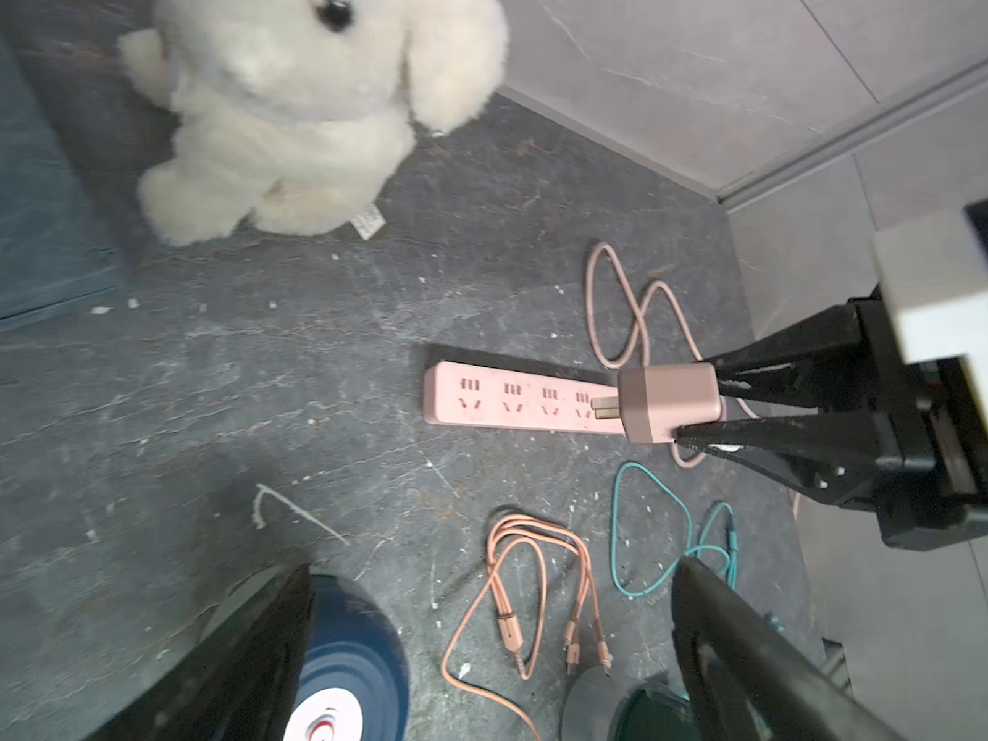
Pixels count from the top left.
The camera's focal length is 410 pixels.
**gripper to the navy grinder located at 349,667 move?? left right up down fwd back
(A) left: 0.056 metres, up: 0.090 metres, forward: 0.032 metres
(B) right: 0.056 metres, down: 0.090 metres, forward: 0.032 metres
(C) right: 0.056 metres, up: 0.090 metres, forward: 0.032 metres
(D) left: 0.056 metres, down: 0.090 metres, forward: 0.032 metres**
(D)

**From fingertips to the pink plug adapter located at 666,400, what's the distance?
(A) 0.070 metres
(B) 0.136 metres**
(B)

